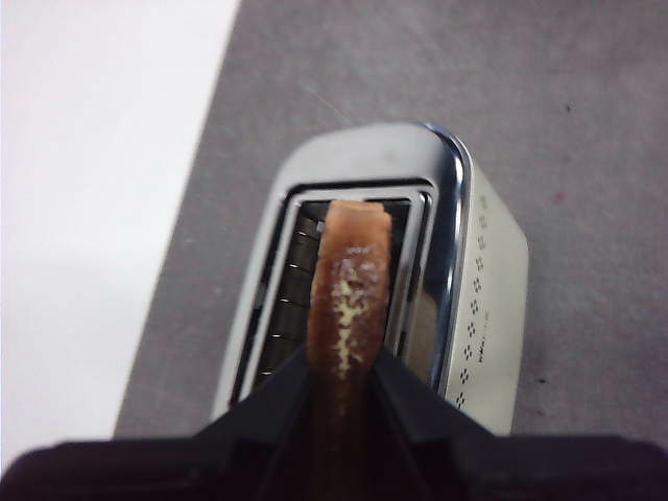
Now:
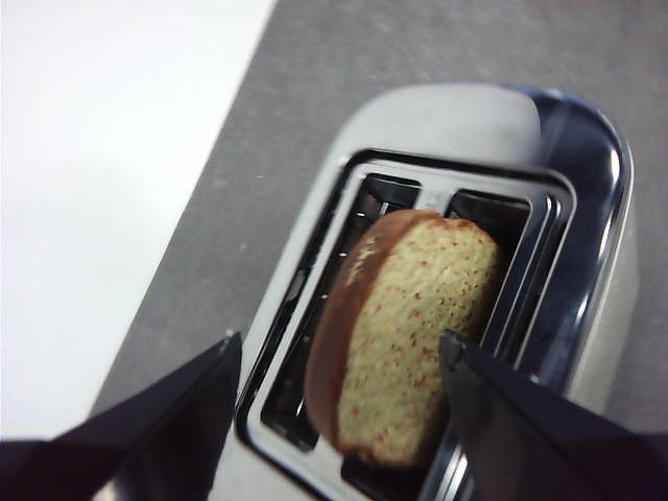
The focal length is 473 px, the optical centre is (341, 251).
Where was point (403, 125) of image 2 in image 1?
[320, 162]
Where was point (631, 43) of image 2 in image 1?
[498, 73]
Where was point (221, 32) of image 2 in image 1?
[172, 113]
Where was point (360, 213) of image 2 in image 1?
[301, 232]
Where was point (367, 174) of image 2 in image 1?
[302, 202]
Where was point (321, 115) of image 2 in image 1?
[268, 168]
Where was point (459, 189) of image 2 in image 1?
[365, 199]
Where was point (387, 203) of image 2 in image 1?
[321, 221]
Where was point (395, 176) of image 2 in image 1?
[322, 200]
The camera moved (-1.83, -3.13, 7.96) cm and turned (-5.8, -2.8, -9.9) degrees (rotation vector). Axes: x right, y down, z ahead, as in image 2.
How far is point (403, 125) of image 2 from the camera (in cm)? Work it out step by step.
In image 1: (320, 162)
Lens distortion: small
With the camera's turn undone = (320, 162) rotated by (5.8, 2.8, 9.9) degrees = (363, 111)
Shift in x = 363 - 403 = -40 px
Pixels from centre = 363 - 341 = 22 px
Depth = (focal length * move right - pixels from centre * move ahead) / shift = (473 * (-1.83) - 22 * 7.96) / (-40) = (-865.59 - 175.12) / (-40) = -1040.71 / (-40) = 26.0 cm
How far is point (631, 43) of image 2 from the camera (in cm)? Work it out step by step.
In image 1: (498, 73)
Lens distortion: small
With the camera's turn undone = (498, 73) rotated by (5.8, 2.8, 9.9) degrees = (566, 46)
Shift in x = 566 - 631 = -65 px
Pixels from centre = 566 - 341 = 225 px
Depth = (focal length * move right - pixels from centre * move ahead) / shift = (473 * (-1.83) - 225 * 7.96) / (-65) = (-865.59 - 1791) / (-65) = -2656.59 / (-65) = 40.9 cm
